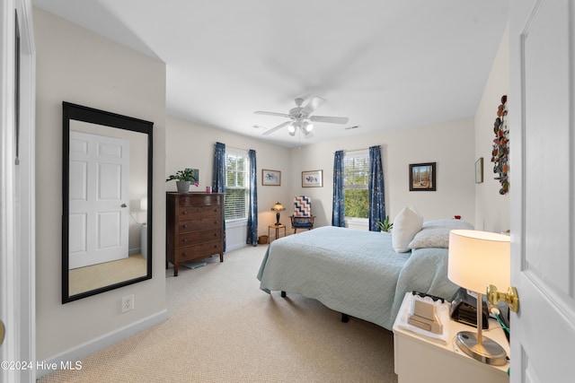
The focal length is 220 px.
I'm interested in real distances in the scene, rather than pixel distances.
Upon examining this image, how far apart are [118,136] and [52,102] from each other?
43 cm

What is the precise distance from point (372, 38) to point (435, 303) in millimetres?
2027

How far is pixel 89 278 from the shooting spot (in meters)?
1.77

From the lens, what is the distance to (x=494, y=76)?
2.11 metres

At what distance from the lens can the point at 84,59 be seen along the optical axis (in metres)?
1.74

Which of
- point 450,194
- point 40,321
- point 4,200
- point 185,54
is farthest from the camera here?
point 450,194

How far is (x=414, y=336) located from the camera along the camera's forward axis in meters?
1.17

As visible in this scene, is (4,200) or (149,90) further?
(149,90)

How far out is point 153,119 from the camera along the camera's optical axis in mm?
2158

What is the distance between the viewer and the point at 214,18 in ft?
5.42

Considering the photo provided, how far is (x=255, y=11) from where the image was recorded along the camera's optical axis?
1586mm

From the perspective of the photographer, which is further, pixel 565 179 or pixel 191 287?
pixel 191 287

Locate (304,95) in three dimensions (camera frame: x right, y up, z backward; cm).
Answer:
(21, 123, -288)

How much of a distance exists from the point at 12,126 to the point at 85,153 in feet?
4.91

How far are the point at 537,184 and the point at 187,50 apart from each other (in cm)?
245

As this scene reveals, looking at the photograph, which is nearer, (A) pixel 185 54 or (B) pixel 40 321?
(B) pixel 40 321

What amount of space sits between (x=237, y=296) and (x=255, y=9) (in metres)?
2.84

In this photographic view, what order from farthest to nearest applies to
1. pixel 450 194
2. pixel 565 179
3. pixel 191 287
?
pixel 450 194
pixel 191 287
pixel 565 179

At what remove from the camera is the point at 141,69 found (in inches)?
81.3

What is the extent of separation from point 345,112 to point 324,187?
2387 mm

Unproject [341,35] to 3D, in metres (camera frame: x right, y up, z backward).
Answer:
(0.44, 1.25, -1.80)

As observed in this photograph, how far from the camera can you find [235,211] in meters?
4.98

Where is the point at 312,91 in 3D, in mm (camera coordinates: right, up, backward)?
(306, 1236, -2785)
